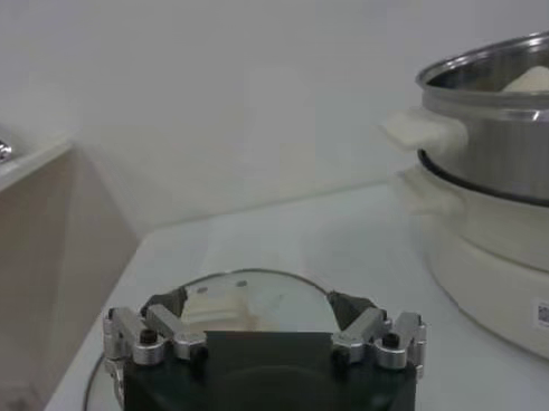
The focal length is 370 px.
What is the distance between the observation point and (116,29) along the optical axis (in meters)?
0.546

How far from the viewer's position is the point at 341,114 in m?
0.615

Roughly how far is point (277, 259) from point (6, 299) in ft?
2.156

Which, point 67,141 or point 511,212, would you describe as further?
point 67,141

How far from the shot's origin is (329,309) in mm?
407

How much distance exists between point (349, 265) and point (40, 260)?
627 millimetres

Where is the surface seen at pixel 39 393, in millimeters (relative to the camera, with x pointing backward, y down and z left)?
(-897, 488, 609)

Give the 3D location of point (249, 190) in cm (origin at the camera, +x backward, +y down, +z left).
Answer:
(-66.9, -2.7, 4.6)

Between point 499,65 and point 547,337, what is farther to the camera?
point 499,65

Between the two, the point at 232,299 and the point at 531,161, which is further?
the point at 232,299

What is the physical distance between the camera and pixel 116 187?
2.155 feet

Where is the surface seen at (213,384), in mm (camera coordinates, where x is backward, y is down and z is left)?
(-126, 63, 22)

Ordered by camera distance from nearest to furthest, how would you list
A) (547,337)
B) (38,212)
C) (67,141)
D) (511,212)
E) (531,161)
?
(531,161) < (511,212) < (547,337) < (67,141) < (38,212)

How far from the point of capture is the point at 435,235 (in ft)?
1.277

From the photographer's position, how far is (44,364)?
85.3 cm

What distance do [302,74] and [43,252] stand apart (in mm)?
612

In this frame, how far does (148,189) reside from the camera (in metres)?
0.662

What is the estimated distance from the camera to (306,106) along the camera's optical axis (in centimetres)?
60.8

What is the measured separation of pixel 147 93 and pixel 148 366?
54.1cm

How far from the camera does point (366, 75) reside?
59.0 cm

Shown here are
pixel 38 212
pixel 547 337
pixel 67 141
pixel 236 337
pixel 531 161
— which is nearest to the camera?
pixel 236 337

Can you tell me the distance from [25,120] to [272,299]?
1.718 feet

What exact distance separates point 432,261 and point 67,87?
1.956 ft
